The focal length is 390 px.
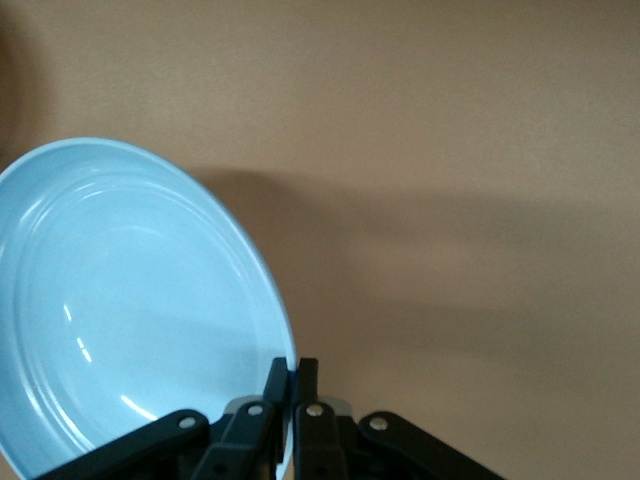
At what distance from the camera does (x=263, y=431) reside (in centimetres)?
10.6

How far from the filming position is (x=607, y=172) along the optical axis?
0.259m

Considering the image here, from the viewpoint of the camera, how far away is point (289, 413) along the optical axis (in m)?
0.145

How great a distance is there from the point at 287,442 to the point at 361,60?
223mm

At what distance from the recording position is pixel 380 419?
4.31 inches

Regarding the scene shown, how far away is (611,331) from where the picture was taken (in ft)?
0.932

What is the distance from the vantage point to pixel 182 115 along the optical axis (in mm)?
261

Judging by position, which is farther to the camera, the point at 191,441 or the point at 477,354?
the point at 477,354

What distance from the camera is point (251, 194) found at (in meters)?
0.270

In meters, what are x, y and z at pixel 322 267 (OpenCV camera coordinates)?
(0.000, 0.019, 0.279)

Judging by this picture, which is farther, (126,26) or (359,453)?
(126,26)

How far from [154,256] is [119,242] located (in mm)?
18

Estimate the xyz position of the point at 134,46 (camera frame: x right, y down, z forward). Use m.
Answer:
(-0.124, -0.129, 0.253)

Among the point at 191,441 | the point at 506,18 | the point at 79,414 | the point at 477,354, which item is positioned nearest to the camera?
the point at 191,441

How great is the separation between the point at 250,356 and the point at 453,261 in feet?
0.555

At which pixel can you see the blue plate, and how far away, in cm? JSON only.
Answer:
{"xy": [129, 310], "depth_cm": 18.1}

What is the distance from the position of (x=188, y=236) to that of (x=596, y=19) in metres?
0.276

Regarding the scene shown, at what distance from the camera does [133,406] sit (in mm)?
189
